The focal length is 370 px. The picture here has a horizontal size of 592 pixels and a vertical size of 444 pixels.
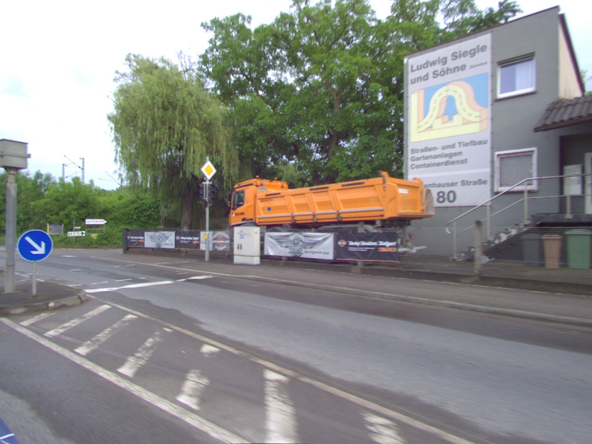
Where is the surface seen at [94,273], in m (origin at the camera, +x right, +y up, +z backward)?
(-7.13, -1.79, -12.57)

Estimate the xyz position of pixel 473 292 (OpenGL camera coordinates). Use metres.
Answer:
(3.77, -1.45, -8.18)

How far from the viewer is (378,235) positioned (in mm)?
10656

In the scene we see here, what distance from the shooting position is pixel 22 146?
7284 millimetres

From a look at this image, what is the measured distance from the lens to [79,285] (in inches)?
387

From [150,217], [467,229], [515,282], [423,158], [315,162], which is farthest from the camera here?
[150,217]

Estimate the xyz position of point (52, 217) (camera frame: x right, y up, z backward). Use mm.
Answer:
(-24649, 450, -35642)

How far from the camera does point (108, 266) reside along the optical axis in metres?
14.7

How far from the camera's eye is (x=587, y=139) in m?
12.4

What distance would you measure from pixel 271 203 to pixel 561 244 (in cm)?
936

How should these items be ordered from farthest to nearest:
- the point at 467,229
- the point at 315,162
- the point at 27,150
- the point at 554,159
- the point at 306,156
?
the point at 315,162
the point at 306,156
the point at 467,229
the point at 554,159
the point at 27,150

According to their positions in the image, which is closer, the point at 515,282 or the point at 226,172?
the point at 515,282

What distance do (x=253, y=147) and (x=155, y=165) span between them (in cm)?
734

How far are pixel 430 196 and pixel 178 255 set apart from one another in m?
11.2

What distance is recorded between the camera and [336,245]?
1172 cm

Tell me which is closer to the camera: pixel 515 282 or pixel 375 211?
pixel 515 282

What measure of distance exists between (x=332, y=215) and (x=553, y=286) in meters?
6.48

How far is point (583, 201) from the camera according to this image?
40.8 feet

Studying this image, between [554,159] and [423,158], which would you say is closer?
[554,159]

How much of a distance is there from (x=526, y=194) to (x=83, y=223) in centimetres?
3788

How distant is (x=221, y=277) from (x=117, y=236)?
2988 centimetres

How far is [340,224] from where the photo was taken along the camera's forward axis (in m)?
13.3

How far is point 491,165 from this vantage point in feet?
44.7
